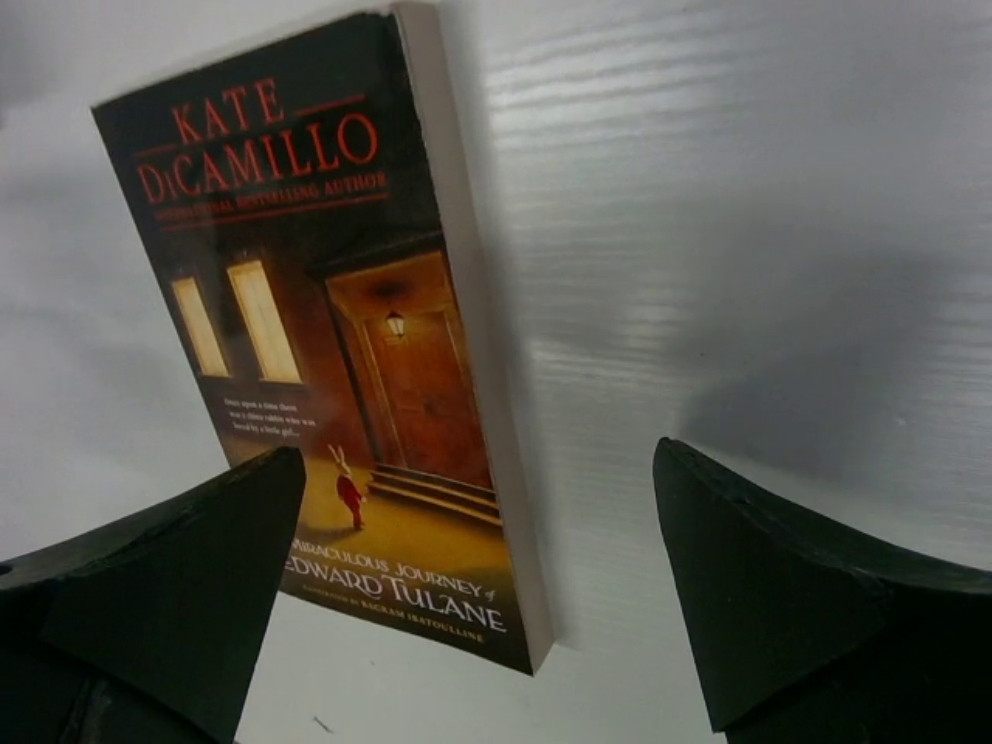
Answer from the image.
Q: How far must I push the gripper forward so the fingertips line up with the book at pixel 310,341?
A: About 4.6cm.
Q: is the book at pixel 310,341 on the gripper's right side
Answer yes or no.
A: No.
